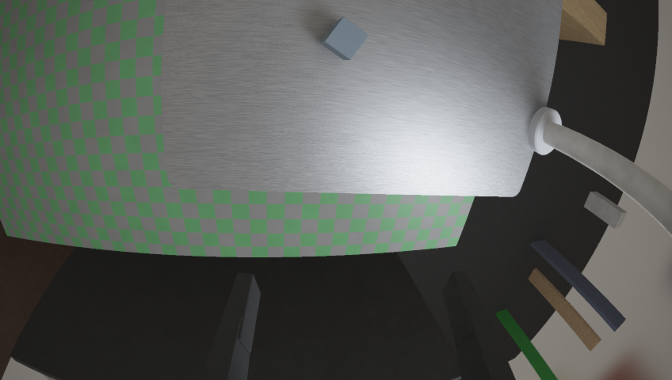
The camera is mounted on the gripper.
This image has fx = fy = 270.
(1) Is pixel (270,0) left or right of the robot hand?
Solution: Left
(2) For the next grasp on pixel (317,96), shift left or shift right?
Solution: Left
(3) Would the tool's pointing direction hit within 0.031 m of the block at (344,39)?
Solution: Nope
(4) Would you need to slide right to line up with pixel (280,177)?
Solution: Nope
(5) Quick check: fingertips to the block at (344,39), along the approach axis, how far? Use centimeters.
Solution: 24.0 cm
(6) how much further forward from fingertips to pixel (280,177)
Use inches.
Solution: 8.9 in
